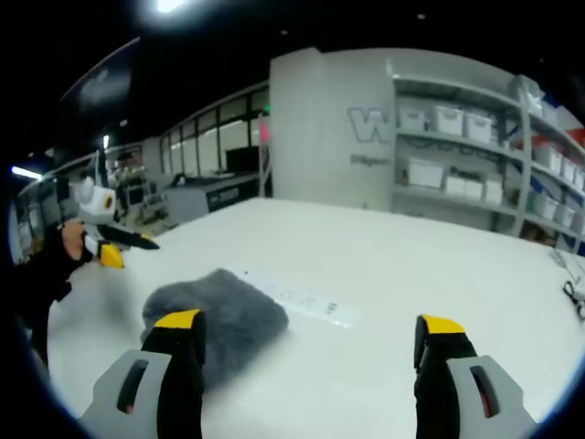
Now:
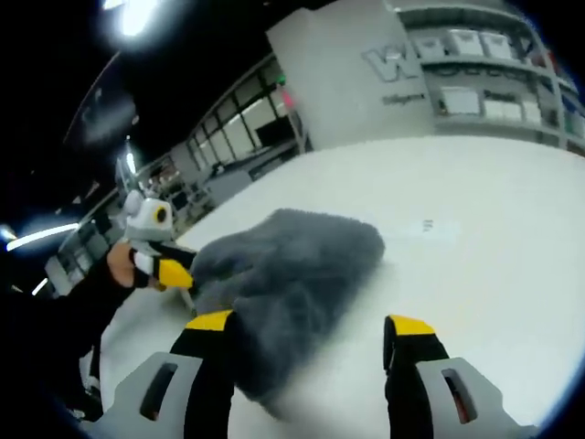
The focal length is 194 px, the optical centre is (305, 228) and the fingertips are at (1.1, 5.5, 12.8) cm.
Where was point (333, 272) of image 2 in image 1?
[246, 334]
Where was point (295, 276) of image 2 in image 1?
[221, 331]
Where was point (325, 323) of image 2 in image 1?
[237, 365]
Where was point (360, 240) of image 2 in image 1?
[270, 316]
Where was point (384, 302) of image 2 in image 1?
[280, 362]
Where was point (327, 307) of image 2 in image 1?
[240, 357]
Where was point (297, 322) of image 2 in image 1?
[220, 360]
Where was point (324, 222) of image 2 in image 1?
[248, 294]
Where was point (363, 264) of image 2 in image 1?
[268, 333]
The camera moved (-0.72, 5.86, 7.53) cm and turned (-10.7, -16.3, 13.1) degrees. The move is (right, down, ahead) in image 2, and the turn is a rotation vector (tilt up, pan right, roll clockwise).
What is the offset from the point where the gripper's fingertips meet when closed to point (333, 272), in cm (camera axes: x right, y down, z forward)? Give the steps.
In image 1: (246, 334)
Lens distortion: too large to triangulate
Estimated depth: about 15.2 cm
Right of the camera = (x - centre x) * depth / focal length = (333 - 305) * 15.2 / 194 = 2.2 cm
Down from the camera = (y - centre y) * depth / focal length = (272 - 228) * 15.2 / 194 = 3.4 cm
From the fingertips = (right, down, depth) - fingertips = (2.2, 3.4, 15.2) - (1.1, 5.5, 12.8) = (1.1, -2.1, 2.4) cm
Between the fingers? no
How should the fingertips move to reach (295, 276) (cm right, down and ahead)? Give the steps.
In image 1: (221, 331)
Lens distortion: too large to triangulate
Estimated depth: about 14.7 cm
Right of the camera: about -0.8 cm
Down from the camera: about 3.8 cm
From the fingertips = (right, down, depth) - fingertips = (-0.8, 3.8, 14.7) - (1.1, 5.5, 12.8) = (-1.9, -1.7, 1.9) cm
Between the fingers? no
